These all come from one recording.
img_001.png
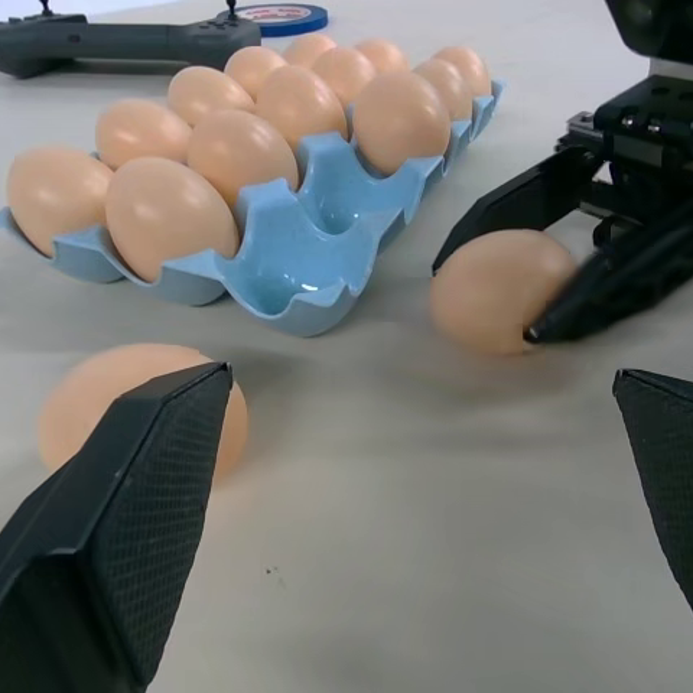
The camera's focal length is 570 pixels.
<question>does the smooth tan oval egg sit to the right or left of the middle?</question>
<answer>right</answer>
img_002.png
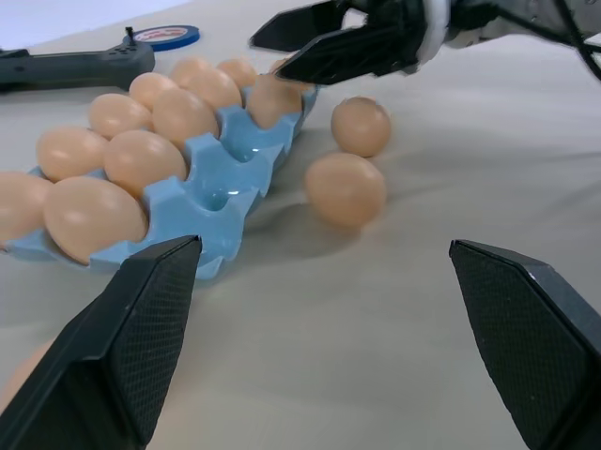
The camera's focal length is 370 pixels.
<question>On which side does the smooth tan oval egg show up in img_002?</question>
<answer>left</answer>
